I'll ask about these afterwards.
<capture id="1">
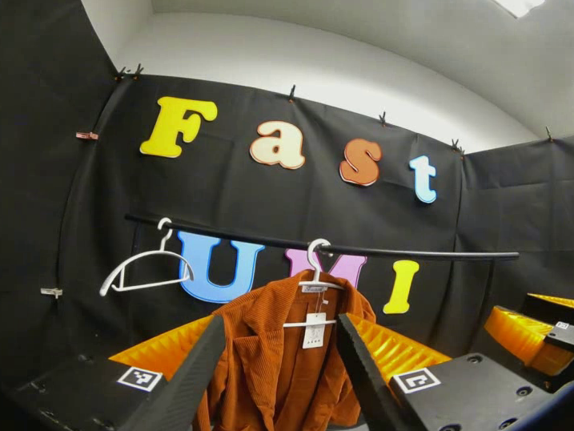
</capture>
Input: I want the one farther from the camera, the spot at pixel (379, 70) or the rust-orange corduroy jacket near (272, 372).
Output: spot at pixel (379, 70)
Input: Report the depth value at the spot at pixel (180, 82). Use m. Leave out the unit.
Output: 1.00
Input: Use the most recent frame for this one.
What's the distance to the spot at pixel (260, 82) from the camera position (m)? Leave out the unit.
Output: 1.66
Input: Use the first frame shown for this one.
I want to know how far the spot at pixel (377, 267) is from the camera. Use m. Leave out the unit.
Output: 0.99
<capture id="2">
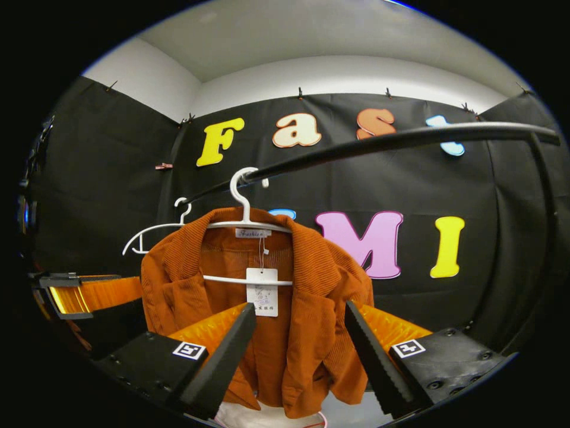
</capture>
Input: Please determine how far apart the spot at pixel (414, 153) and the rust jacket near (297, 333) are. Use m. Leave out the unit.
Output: 0.94
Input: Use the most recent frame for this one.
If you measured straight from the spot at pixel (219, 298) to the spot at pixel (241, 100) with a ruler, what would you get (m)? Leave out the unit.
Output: 1.94
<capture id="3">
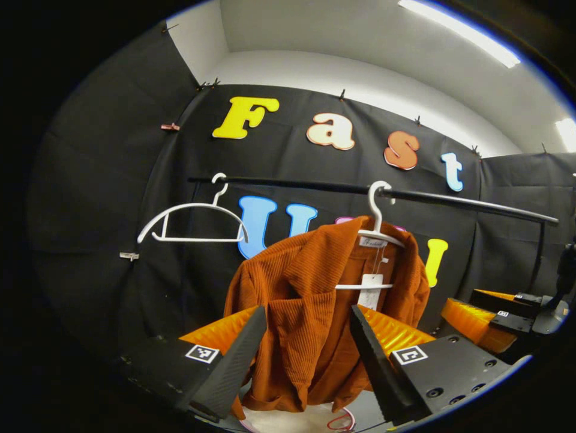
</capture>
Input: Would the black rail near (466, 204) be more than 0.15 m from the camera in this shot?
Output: yes
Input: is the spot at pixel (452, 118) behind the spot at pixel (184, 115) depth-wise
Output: yes
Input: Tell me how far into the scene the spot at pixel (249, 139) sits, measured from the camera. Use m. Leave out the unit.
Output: 0.81
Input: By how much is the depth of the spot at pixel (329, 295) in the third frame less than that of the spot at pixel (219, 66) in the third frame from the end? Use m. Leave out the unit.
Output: 1.40
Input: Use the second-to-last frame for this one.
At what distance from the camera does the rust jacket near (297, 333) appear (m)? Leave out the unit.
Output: 0.23
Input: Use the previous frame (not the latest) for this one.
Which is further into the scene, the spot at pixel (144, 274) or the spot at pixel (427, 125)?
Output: spot at pixel (427, 125)
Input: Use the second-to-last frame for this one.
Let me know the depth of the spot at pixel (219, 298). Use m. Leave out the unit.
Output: 0.29
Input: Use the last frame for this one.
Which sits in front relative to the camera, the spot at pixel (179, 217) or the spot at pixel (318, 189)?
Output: spot at pixel (318, 189)
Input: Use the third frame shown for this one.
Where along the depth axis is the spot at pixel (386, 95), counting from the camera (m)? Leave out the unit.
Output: 1.18
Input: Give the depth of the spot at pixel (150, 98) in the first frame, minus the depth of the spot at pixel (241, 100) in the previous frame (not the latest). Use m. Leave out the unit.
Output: -0.60
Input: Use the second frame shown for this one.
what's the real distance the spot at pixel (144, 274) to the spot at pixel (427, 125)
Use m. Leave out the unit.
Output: 1.31
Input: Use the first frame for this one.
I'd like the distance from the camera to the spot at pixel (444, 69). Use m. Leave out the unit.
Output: 1.82
